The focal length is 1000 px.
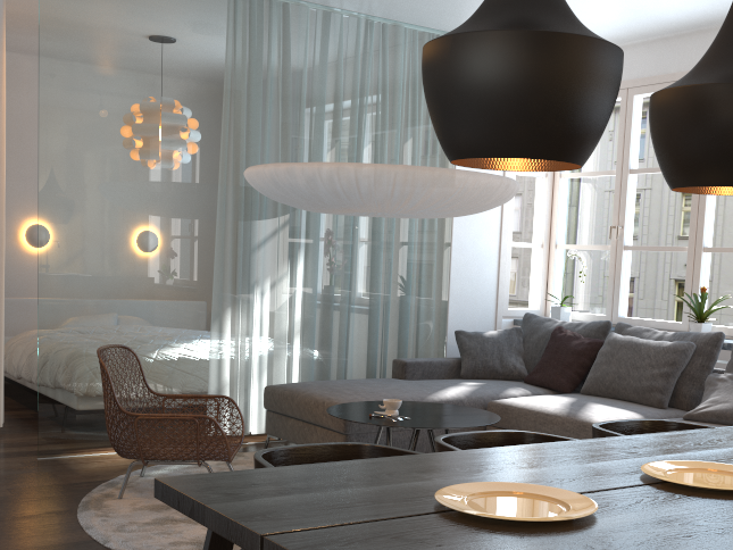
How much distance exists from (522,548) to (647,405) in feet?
13.5

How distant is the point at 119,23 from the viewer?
5880 mm

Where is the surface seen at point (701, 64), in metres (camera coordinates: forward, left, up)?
(2.46, -0.81, 0.50)

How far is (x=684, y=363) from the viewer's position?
569 cm

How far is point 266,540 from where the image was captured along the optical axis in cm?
184

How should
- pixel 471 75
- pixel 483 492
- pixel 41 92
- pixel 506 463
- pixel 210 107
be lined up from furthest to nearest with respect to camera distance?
pixel 210 107, pixel 41 92, pixel 506 463, pixel 483 492, pixel 471 75

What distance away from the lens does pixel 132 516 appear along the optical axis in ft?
14.7

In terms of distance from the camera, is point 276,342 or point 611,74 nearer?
point 611,74

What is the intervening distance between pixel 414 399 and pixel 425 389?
336 millimetres

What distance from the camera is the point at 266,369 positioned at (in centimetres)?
644

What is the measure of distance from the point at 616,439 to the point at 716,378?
2562mm

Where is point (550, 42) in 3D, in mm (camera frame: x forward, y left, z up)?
(1911, -343, 428)

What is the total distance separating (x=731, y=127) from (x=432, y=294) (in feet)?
16.0

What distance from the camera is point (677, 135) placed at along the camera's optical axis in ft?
7.87

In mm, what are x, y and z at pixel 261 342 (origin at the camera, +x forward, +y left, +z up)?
(6416, 664, -433)

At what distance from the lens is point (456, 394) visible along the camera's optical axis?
5.93 metres

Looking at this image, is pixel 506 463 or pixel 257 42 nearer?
pixel 506 463

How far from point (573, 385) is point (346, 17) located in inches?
109

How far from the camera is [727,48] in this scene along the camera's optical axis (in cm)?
243

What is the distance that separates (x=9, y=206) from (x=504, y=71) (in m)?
7.60

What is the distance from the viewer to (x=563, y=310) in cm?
726

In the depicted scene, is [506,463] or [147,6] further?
[147,6]

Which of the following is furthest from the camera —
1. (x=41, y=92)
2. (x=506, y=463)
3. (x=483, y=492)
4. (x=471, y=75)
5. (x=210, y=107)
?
(x=210, y=107)
